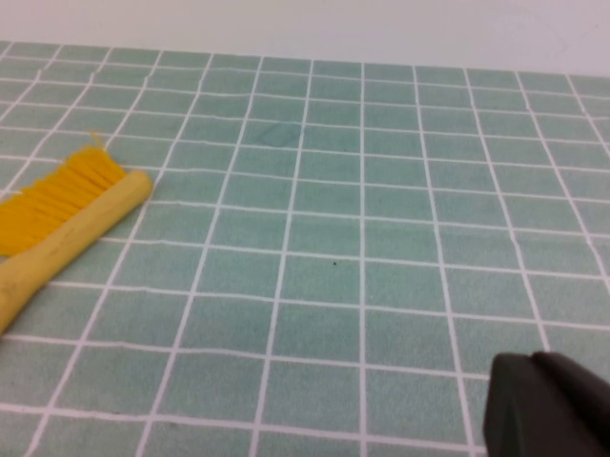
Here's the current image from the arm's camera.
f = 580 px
1. What is the depth value of the surface at (526, 115)? In inches, please. Format: JSON
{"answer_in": 19}
2. Estimate the distance that separates the surface at (163, 101) and the surface at (108, 31). In inches, please. Format: JSON
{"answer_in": 5}
3. Where along the depth axis is the surface at (230, 227), counting from the camera? In inches, please. Format: JSON
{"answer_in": 14}
4. quick check: the surface at (340, 303) or the surface at (262, 154) closer to cam? Format: JSON
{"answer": "surface at (340, 303)"}
5. Give me the range from the camera to the surface at (573, 208). In inches, please. Format: JSON
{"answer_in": 16}
6. Depth reading at the surface at (108, 31)? In inches, please. Format: JSON
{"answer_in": 21}
7. Quick one: depth of the surface at (163, 101)? In inches, please. Format: JSON
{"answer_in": 19}
